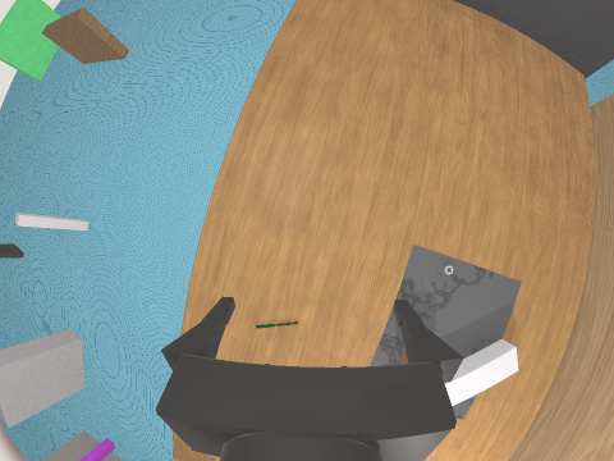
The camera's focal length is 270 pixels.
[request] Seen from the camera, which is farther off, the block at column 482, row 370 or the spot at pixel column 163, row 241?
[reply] The spot at pixel column 163, row 241.
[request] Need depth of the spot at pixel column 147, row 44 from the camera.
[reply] 122.6cm.
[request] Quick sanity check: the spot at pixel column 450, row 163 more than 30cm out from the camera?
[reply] Yep.
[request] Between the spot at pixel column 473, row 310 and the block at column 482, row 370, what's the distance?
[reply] 10.3cm.
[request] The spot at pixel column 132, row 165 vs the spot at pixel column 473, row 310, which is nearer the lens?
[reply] The spot at pixel column 473, row 310.
